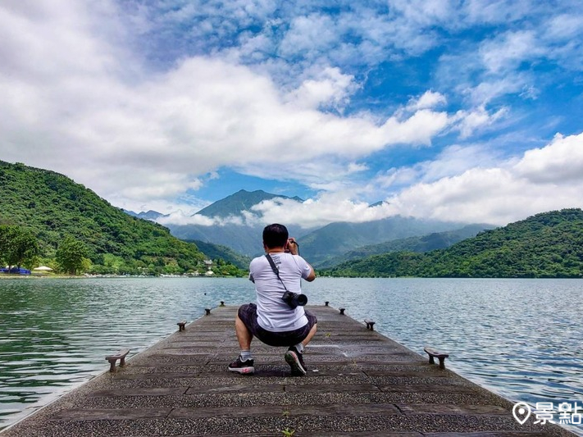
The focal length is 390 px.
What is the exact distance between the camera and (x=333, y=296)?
6172cm

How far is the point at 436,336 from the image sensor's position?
21.1 metres

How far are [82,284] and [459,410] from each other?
3395 inches

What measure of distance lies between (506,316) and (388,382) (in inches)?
1135

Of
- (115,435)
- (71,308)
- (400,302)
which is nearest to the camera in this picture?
(115,435)

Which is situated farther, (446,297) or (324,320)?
(446,297)

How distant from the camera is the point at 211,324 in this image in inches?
606

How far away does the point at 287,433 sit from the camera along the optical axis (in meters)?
4.28

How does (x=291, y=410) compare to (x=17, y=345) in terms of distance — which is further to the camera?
(x=17, y=345)

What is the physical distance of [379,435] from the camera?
14.2 ft

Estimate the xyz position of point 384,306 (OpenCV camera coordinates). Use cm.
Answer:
(986, 934, 4204)

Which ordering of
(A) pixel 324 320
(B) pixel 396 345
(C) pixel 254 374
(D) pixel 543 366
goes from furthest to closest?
(A) pixel 324 320 > (D) pixel 543 366 > (B) pixel 396 345 > (C) pixel 254 374

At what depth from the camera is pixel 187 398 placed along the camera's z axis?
5.66 metres

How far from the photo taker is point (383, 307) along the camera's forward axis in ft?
131

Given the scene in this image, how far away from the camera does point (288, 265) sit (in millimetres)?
6298

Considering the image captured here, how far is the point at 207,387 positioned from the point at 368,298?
5069 cm

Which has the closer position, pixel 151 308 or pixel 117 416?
pixel 117 416

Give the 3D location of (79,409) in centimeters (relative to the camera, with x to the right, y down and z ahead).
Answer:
(-280, 253, 511)

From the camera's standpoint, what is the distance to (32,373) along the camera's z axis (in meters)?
10.6

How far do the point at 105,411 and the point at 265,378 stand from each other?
2.64 m

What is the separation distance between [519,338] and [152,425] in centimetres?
2116

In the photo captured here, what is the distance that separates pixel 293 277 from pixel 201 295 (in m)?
56.6

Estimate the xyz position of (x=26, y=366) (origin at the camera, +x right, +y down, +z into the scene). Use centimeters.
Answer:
(-790, 442, 1147)
